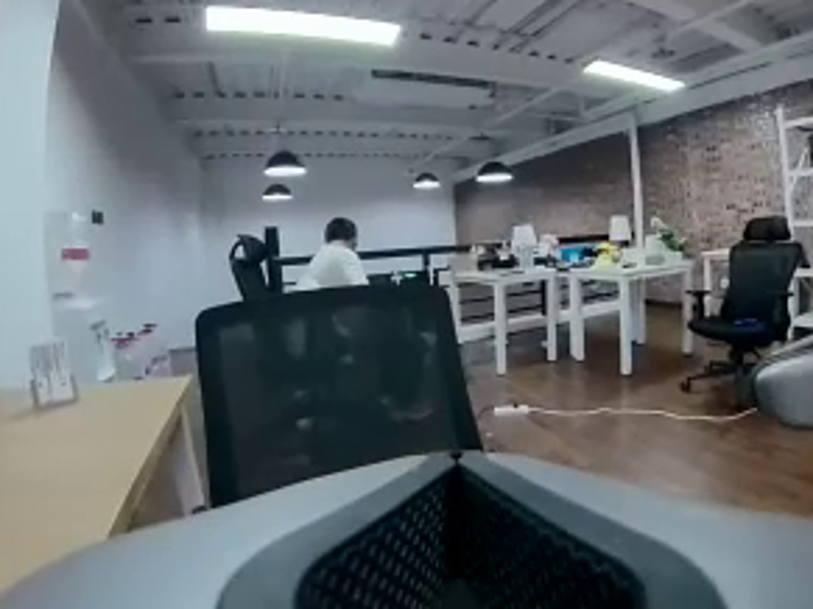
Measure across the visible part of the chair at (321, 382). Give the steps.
Real size: about 48.2 cm
Edge pixels: (206, 408), (459, 352)
Size in the image = sqrt((459 - 206)^2 + (408 - 352)^2) = 259 px
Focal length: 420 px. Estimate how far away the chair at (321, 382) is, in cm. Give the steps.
Depth = focal length * real size / size in the image = 420 * 48.2 / 259 = 78.2 cm
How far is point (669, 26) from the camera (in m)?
3.57
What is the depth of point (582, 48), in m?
4.32
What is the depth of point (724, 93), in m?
4.16
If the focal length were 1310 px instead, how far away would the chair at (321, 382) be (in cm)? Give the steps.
Depth = focal length * real size / size in the image = 1310 * 48.2 / 259 = 243.8 cm
